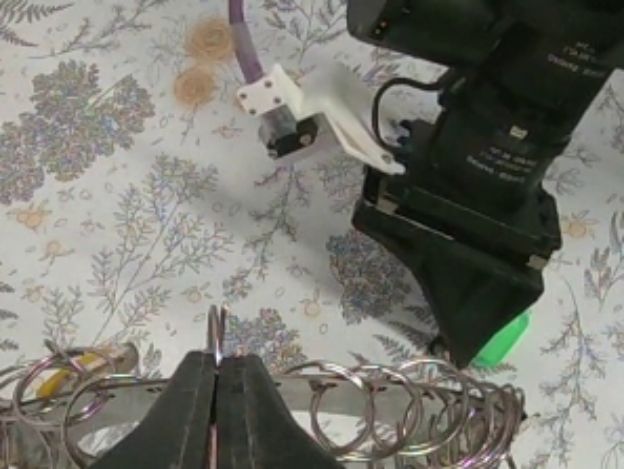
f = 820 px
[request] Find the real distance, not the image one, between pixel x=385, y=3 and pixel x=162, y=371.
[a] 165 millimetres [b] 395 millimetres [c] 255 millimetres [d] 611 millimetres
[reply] c
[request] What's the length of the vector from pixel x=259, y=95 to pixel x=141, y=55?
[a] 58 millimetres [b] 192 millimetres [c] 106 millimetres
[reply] b
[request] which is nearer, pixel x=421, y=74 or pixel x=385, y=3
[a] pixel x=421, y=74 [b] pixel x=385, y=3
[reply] b
